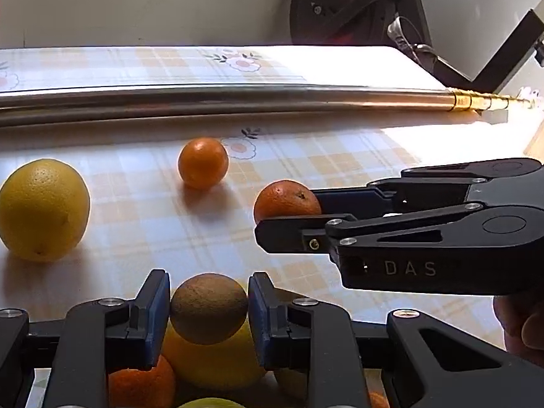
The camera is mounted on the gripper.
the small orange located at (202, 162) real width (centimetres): 4
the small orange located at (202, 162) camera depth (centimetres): 32
